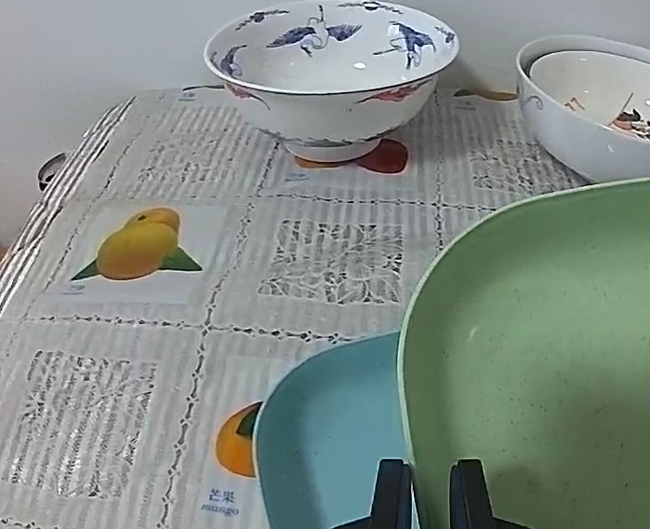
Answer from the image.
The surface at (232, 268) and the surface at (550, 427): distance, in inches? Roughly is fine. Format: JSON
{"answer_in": 9}
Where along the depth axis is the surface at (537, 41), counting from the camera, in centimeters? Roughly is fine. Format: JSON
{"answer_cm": 42}
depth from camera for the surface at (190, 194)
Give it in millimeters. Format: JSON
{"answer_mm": 393}
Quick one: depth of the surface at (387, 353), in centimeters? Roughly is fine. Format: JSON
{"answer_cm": 25}
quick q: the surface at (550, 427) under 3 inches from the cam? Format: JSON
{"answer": false}
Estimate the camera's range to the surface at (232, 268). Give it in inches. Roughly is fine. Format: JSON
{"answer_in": 13}
